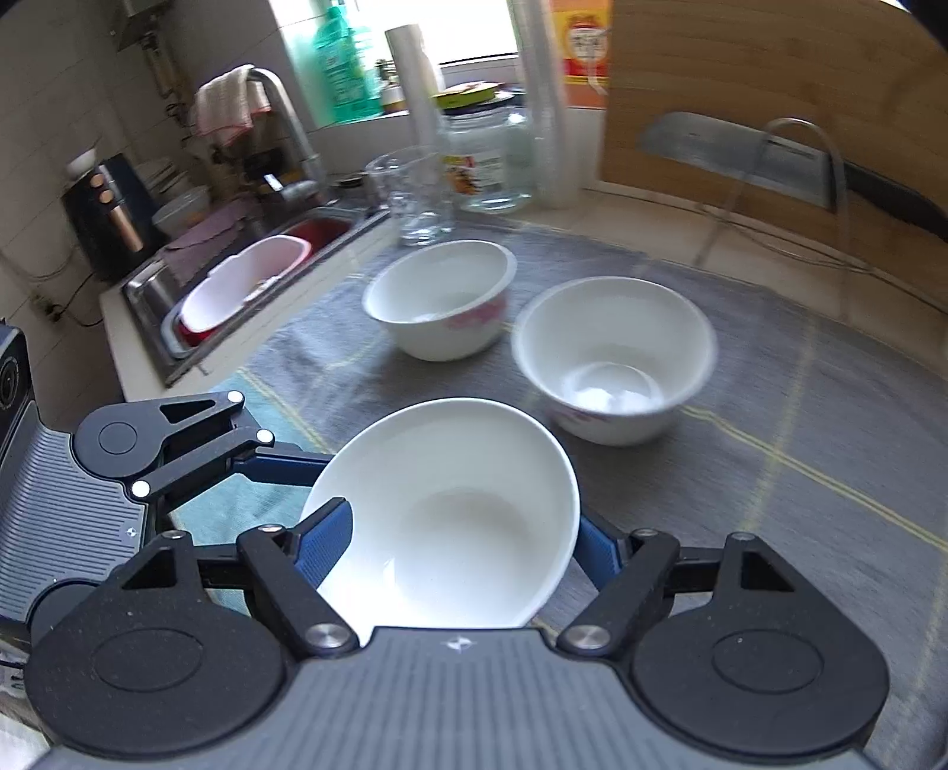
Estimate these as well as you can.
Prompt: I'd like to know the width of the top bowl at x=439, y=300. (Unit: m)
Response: I'd estimate 0.089m.

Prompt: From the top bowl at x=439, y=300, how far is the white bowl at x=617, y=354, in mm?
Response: Somewhere around 147mm.

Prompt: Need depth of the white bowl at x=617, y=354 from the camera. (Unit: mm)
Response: I'd estimate 276mm.

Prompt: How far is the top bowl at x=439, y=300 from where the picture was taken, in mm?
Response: Depth: 349mm.

